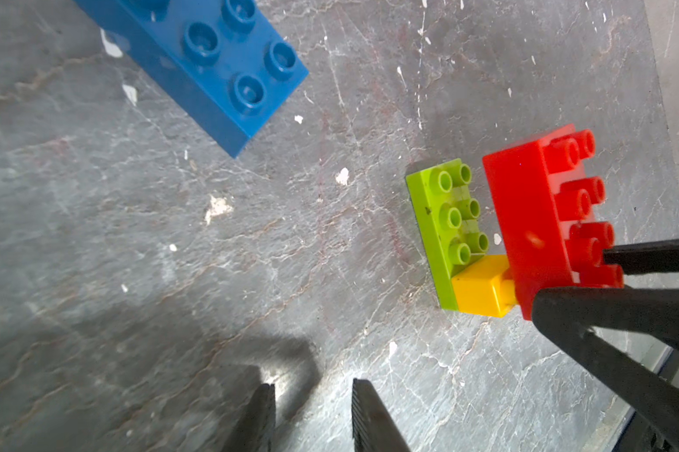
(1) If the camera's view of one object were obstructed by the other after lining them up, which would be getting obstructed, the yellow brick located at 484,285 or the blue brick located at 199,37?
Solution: the yellow brick
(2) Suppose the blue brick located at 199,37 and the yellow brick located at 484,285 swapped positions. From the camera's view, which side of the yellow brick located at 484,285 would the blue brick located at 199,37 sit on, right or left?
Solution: right
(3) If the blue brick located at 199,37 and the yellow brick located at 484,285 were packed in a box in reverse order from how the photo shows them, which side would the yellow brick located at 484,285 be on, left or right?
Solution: left
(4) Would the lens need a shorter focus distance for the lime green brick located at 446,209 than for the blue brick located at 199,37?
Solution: no
